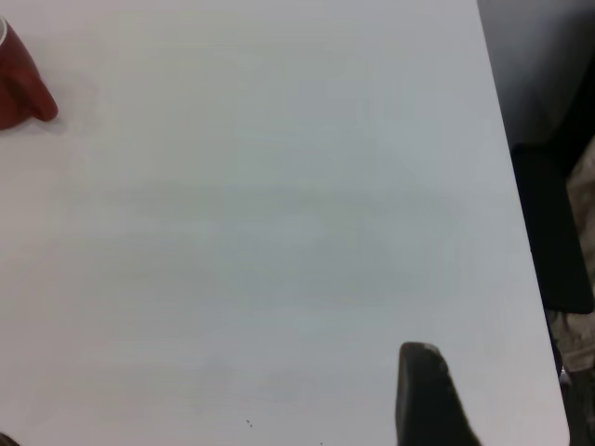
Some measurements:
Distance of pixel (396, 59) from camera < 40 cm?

nope

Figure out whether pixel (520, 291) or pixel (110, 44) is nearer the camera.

pixel (520, 291)

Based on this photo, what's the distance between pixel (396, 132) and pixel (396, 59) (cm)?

9.4 cm

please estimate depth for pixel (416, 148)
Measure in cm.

53.4 cm

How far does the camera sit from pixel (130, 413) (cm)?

41.7 cm

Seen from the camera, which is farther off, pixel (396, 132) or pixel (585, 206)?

pixel (585, 206)

